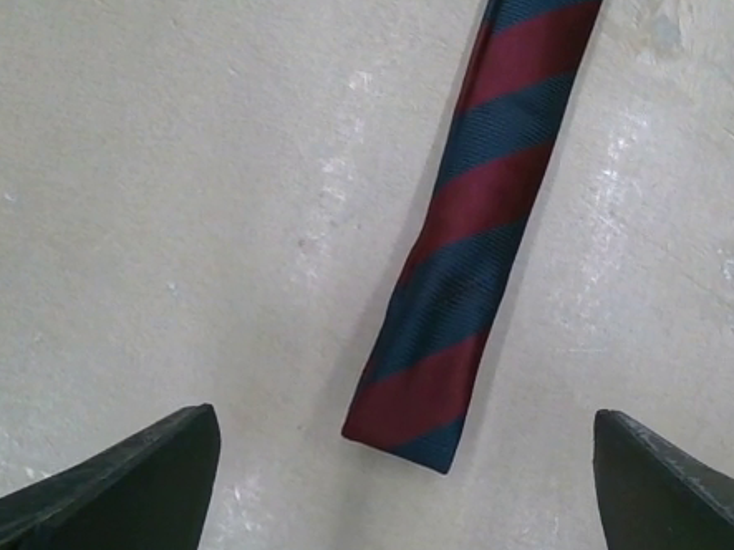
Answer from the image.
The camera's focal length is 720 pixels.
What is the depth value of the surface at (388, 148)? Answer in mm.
Estimated at 247 millimetres.
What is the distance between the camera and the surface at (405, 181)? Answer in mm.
It's about 247 millimetres away.
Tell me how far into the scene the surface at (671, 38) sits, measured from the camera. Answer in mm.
The surface at (671, 38) sits about 254 millimetres away.
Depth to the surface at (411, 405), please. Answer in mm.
Approximately 222 millimetres.
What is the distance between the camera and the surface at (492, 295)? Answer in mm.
Roughly 228 millimetres.
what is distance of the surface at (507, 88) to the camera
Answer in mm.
The surface at (507, 88) sits about 241 millimetres away.
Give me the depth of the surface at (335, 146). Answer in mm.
The surface at (335, 146) sits about 246 millimetres away.
